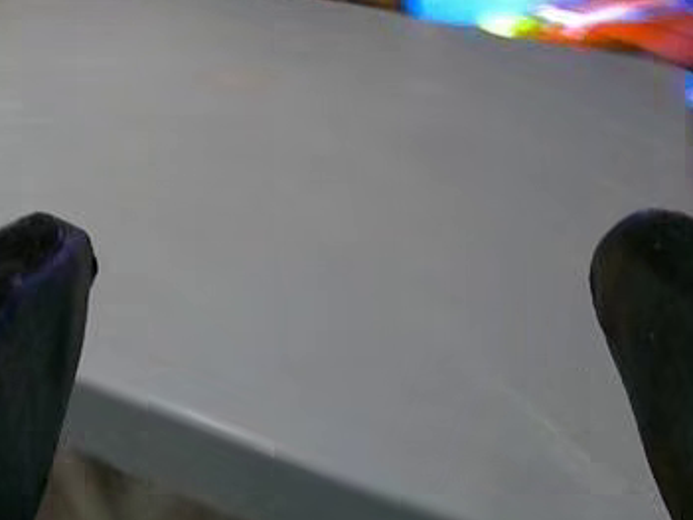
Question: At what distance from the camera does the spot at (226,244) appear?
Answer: Close to 421 millimetres.

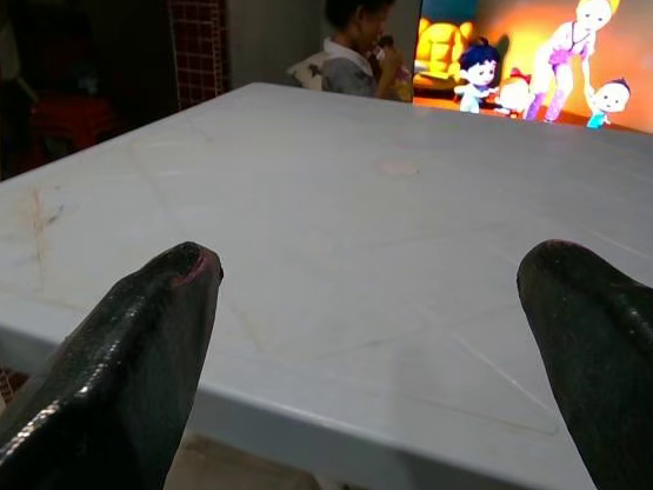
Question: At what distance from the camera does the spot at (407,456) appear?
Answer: Close to 229 millimetres.

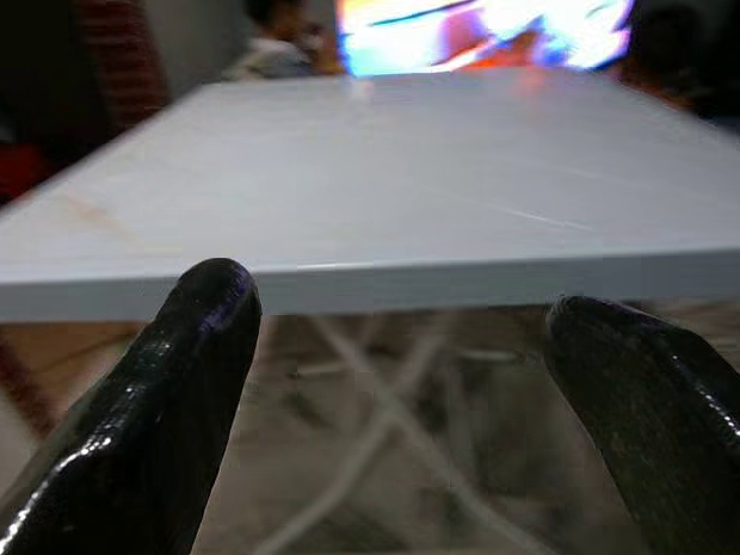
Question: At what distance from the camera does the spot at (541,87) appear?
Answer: Close to 913 millimetres.

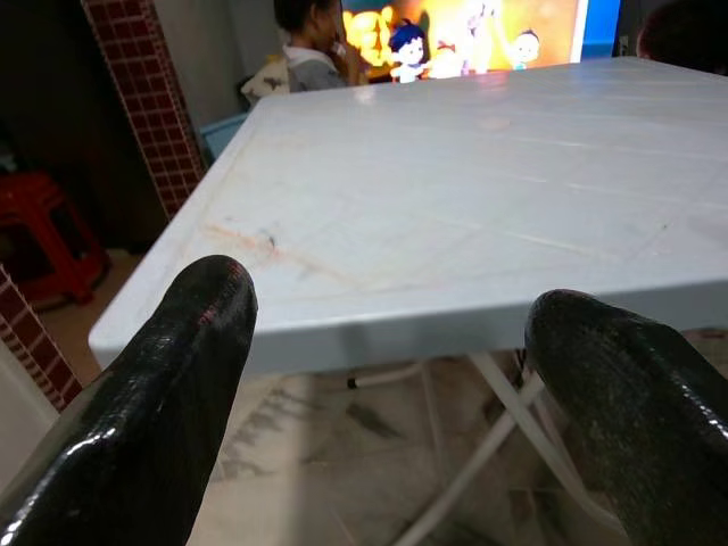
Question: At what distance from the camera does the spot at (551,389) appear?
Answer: Close to 97 millimetres.

